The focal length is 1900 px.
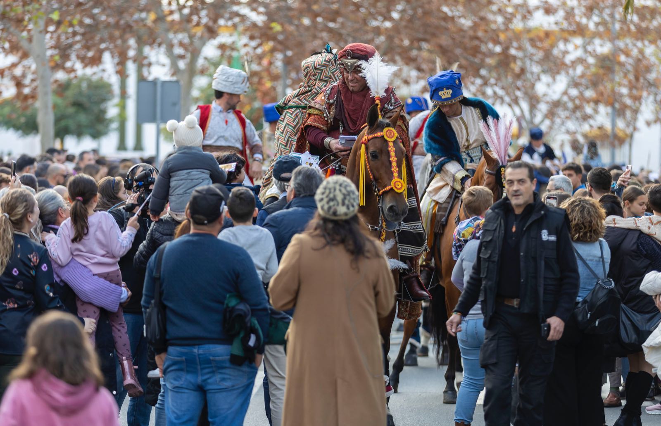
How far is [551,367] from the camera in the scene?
12695 mm

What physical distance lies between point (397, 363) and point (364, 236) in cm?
793

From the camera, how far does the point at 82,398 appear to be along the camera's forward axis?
332 inches

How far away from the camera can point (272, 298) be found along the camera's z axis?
35.4 ft

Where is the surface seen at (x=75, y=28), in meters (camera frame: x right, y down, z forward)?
(-6.34, -4.60, 47.34)

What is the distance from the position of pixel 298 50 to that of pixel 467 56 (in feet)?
18.8

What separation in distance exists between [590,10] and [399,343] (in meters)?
36.8

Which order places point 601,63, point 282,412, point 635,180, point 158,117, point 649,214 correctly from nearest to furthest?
point 282,412, point 649,214, point 635,180, point 158,117, point 601,63

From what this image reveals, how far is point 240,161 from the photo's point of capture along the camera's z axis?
16.9 meters

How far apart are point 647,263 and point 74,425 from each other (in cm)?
820

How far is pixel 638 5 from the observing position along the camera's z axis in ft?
196

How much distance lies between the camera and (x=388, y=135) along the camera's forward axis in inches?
582

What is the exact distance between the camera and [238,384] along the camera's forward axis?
11164 millimetres

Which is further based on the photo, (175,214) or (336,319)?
(175,214)

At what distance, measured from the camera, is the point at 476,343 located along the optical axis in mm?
14352

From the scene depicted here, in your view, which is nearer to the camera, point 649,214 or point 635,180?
point 649,214

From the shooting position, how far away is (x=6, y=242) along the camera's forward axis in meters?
12.7

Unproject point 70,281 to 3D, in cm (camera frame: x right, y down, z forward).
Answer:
(-192, 50, 1407)

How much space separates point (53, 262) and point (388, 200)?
8.40 feet

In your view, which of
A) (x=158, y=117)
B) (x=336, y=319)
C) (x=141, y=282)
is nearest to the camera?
(x=336, y=319)

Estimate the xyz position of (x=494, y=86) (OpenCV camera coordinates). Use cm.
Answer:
(500, -385, 5791)

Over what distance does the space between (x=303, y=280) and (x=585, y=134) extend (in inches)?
2244

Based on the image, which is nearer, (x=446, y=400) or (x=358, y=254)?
(x=358, y=254)
